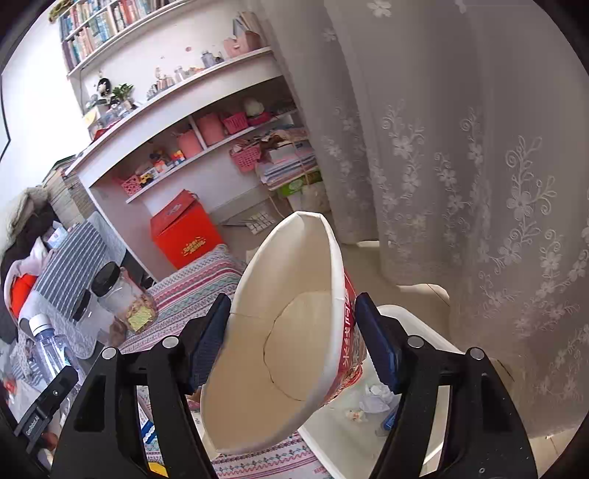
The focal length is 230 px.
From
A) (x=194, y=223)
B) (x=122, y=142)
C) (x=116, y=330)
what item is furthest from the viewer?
(x=194, y=223)

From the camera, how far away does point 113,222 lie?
0.721 meters

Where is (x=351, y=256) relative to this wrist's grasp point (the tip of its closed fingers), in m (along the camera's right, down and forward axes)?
(0.192, 0.019, 0.641)

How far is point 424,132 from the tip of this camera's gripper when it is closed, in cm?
34.7

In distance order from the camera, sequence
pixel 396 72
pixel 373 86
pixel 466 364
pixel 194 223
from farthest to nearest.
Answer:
pixel 194 223 > pixel 373 86 > pixel 396 72 > pixel 466 364

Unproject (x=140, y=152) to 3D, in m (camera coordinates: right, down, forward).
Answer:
(-0.792, -0.452, 0.902)

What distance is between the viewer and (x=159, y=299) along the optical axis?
1.647ft

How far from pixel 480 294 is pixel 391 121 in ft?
1.060

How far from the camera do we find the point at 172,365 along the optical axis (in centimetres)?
6.1

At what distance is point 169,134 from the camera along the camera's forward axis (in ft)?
2.987

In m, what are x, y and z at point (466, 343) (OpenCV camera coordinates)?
(0.377, 0.227, 0.353)

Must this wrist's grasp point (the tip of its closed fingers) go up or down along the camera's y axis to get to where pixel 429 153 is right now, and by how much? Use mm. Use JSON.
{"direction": "up", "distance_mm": 187}

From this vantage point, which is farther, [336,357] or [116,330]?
[116,330]

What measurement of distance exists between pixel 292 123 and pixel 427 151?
3.208ft

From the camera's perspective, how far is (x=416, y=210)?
410 mm

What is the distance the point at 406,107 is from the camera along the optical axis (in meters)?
0.285

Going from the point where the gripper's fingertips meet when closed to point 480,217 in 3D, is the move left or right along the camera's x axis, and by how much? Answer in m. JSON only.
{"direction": "right", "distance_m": 0.281}

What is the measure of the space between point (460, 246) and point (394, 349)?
1.476 ft

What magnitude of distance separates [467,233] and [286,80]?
663 mm

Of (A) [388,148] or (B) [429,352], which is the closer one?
(B) [429,352]

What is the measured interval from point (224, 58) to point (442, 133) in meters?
0.995

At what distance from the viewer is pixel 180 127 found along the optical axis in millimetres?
867

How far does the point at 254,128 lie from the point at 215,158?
0.302 m

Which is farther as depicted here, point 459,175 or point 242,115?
point 242,115

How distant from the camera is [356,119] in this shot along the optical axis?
1.622ft

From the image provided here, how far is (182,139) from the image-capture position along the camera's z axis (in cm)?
87.9

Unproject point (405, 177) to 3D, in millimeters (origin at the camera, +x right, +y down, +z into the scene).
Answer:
(203, -116, 373)
